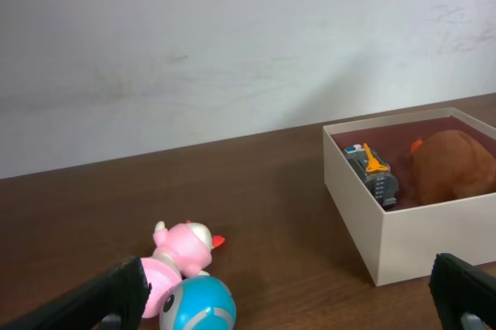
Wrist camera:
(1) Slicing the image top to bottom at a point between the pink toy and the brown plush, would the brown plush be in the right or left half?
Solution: Right.
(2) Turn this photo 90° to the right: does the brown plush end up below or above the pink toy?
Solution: Below.
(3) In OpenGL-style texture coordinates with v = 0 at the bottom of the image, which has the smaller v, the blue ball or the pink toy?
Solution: The blue ball.
